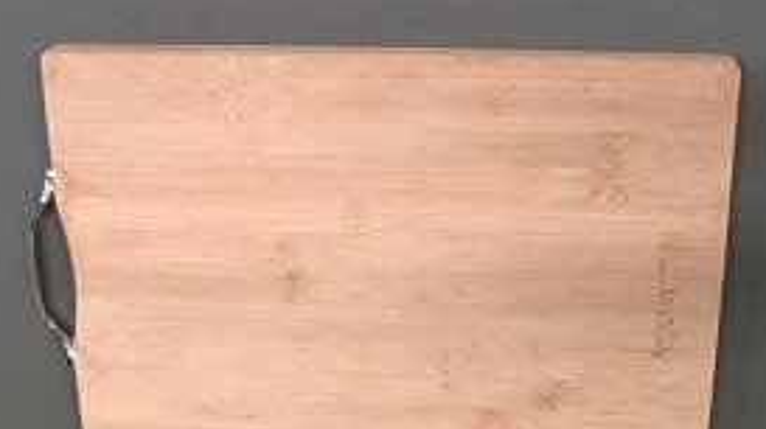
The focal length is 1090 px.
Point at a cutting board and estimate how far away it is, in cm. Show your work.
Pixel: (374, 270)
Edges: (75, 265), (723, 279)
Apparent size = √((723 - 75)² + (279 - 265)²) = 648 px
Physical size ≈ 32.4 cm
Depth = focal length × physical size / apparent size = 1090 × 32.4 / 648 = 54.5 cm
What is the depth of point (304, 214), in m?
0.534
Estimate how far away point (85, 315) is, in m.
0.561
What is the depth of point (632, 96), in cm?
50.5
